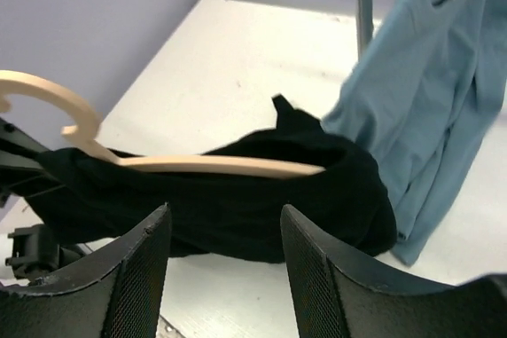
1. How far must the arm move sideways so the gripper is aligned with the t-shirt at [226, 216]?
Left by 0.2 cm.
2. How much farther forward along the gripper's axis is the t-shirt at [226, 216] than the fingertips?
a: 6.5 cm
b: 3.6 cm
a
